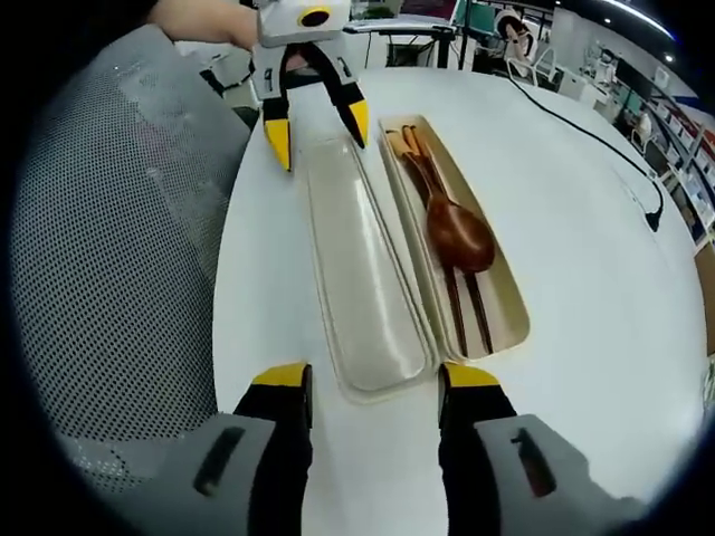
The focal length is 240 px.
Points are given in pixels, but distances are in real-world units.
As the crow flies, point [272, 78] to point [487, 345] is 0.26 m.
The scene depth at point [335, 251] is 0.16 m.
Looking through the camera, point [272, 78] is about 0.15 m away.
Point [325, 391] lies at roughly 0.12 m from the camera.
